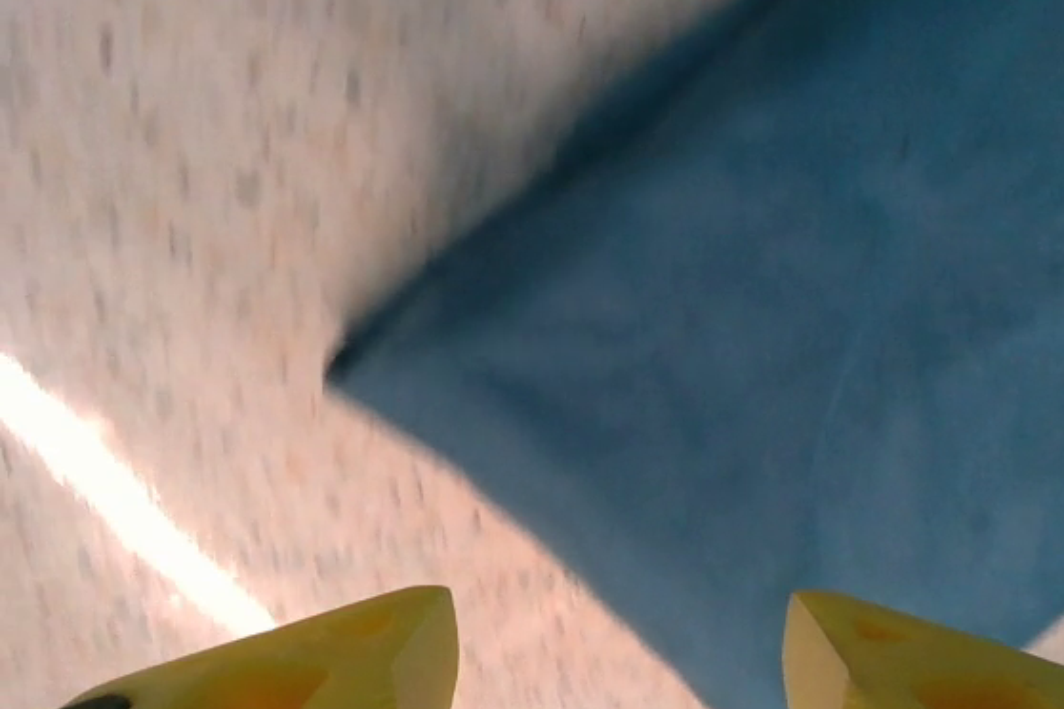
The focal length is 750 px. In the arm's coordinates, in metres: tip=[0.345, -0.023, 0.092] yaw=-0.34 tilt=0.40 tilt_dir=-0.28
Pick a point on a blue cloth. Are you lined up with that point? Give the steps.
Blue cloth: at (862, 328)
Where the gripper would land: (510, 427)
Offset right in the image: about 0.081 m
Offset up in the image: about 0.006 m
Image right, in the arm's axes = (cos(yaw), sin(yaw)) = (cos(-0.34), sin(-0.34)) = (0.943, -0.333)
Image up, in the arm's axes = (-sin(yaw), cos(yaw)) = (0.333, 0.943)
Move = offset right * image right + offset up * image up = 0.081 * (0.943, -0.333) + 0.006 * (0.333, 0.943) = (0.078, -0.021) m
Goal = tip + move = (0.345, -0.023) + (0.078, -0.021) = (0.423, -0.044) m
Distance to move = sqrt(0.078^2 + (-0.021)^2) = 0.081 m
Lined up (within 0.02 m)? 0.081 >= 0.02, so no
